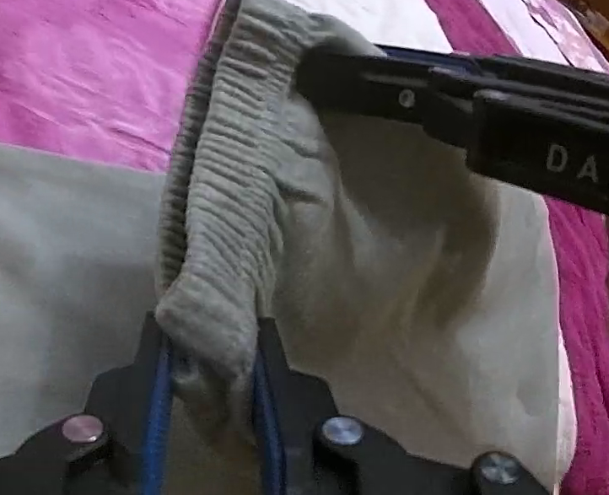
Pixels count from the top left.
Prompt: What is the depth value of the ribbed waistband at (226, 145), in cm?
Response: About 13.5 cm

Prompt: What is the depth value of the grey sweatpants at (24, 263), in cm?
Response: About 17.7 cm

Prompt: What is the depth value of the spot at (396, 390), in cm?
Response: About 14.9 cm

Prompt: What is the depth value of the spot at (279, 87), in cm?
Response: About 14.6 cm

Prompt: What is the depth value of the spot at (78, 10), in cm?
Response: About 29.3 cm

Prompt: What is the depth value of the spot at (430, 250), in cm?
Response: About 15.7 cm

